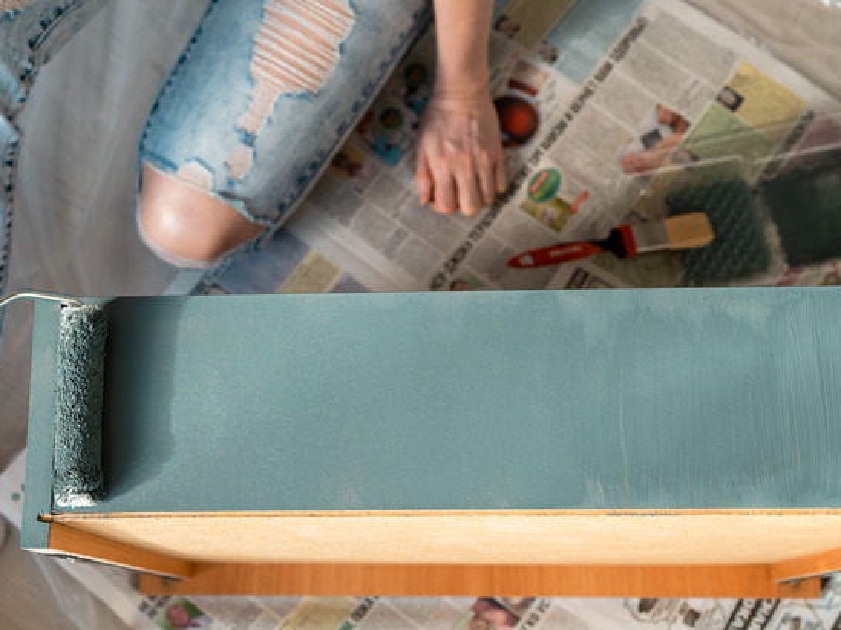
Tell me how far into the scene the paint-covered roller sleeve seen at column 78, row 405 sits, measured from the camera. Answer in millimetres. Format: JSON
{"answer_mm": 617}
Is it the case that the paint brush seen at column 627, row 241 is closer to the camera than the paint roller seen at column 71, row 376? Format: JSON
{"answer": false}
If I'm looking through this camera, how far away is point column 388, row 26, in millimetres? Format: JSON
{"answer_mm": 923}
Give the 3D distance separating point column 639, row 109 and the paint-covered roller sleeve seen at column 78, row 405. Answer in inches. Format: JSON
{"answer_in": 27}
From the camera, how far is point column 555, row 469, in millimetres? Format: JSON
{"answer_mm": 625}
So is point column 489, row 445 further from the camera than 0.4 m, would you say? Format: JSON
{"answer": true}
